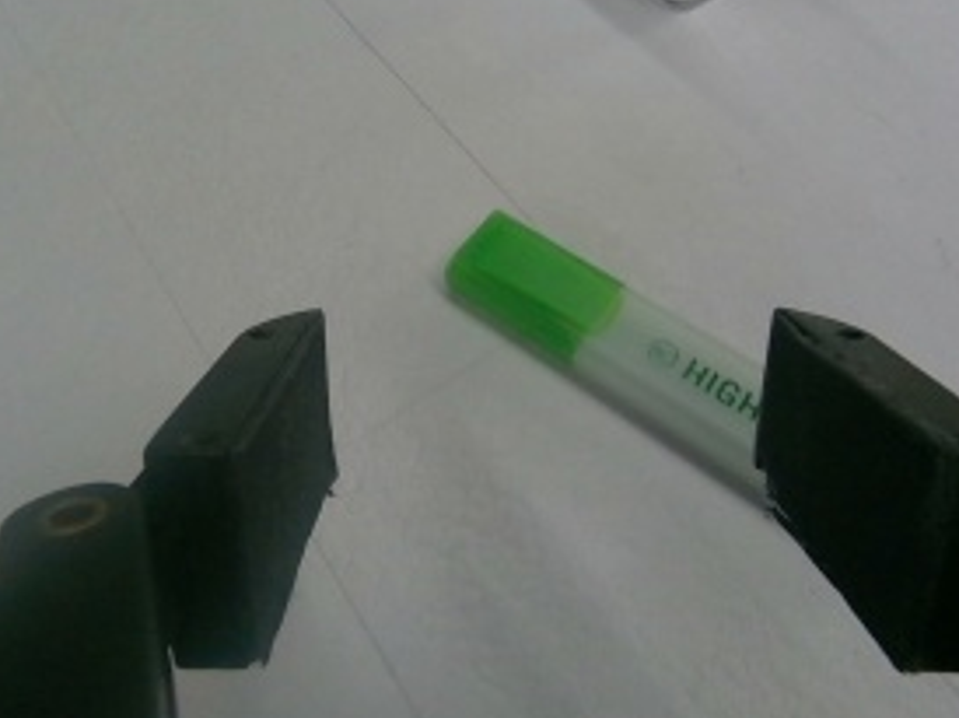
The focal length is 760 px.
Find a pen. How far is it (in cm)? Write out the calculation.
Location: (656, 366)
Opposite edges: (596, 387), (652, 302)
Apparent size = sqrt((652 - 596)^2 + (387 - 302)^2) = 102 px
Actual size ≈ 2.4 cm
Distance from the camera = focal length * actual size / apparent size = 760 * 2.4 / 102 = 17.9 cm
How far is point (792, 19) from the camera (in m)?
0.249
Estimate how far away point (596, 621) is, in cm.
16.3
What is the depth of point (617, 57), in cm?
24.1
